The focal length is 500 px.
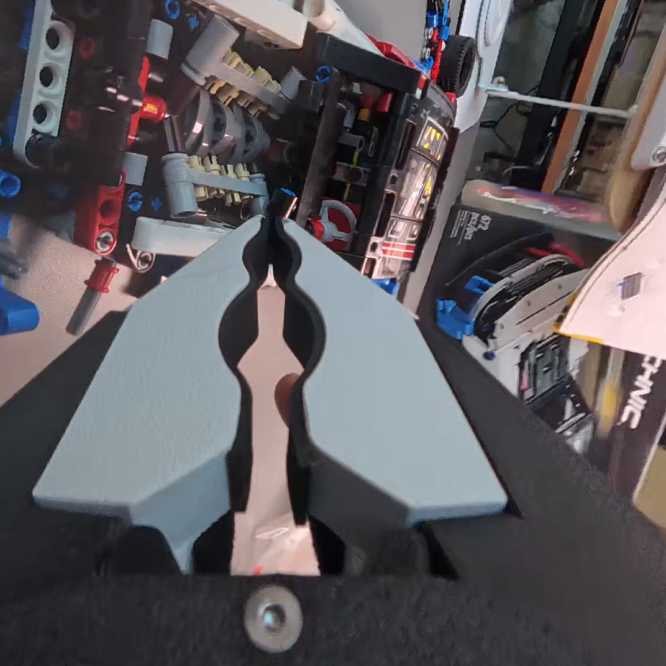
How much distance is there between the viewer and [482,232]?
1.940 feet

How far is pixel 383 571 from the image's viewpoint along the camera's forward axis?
62mm

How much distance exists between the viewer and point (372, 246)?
0.576ft

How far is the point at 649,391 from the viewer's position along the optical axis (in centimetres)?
54.9

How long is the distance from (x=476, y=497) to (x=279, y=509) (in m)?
0.372

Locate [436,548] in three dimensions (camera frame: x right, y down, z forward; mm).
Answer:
(12, 25, 65)

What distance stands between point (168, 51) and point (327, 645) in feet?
0.392

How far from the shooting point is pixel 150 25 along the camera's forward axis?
0.096 meters

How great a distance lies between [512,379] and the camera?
591mm

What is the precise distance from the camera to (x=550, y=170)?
162.9cm

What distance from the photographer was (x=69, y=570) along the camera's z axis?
58 millimetres

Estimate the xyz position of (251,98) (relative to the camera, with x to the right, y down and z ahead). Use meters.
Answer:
(-0.024, -0.068, 0.134)

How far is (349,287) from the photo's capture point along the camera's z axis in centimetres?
10.4

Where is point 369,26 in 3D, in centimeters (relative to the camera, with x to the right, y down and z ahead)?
(1.9, -16.7, 25.6)
